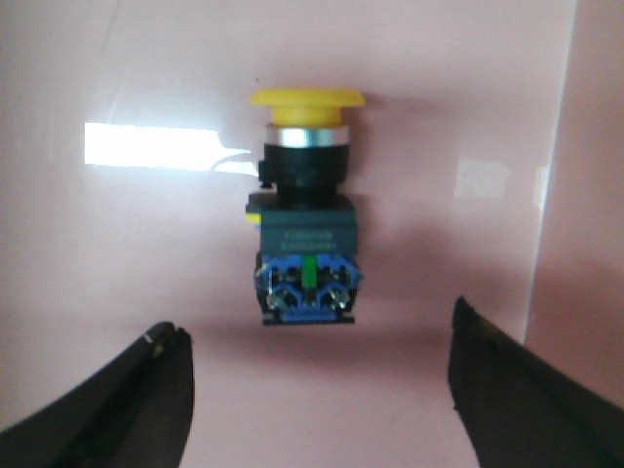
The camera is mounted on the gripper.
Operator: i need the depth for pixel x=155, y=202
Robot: The camera is 18.3 centimeters from pixel x=155, y=202.
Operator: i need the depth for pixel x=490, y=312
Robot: The camera is 20.4 centimeters from pixel x=490, y=312.
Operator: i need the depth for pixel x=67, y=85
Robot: The camera is 17.3 centimeters from pixel x=67, y=85.
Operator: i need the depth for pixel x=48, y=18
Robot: The camera is 16.9 centimeters from pixel x=48, y=18.
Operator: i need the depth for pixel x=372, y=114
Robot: The camera is 18.4 centimeters from pixel x=372, y=114.
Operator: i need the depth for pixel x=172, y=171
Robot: The camera is 18.1 centimeters from pixel x=172, y=171.
